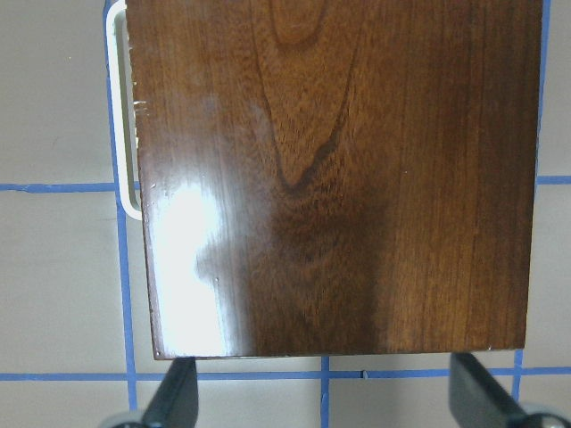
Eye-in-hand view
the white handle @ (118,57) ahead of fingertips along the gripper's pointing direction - 17.2 cm
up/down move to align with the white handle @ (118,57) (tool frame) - up by 15.9 cm
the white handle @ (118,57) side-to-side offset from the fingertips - left by 14.3 cm
